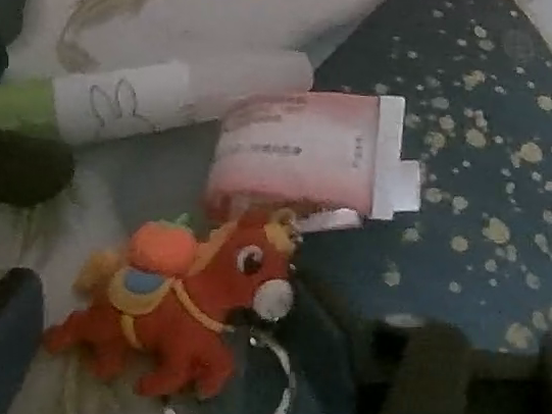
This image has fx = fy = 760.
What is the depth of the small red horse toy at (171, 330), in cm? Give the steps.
Actual span ≈ 3.7 cm
Endpoints: (171, 224), (171, 395)
Span in the image = 395 − 224 = 171 px
Depth = focal length × actual span ÷ span in the image = 760 × 3.7 ÷ 171 = 16.4 cm
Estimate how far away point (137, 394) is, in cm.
15.6
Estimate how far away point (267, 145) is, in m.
0.170
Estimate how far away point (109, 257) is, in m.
0.171
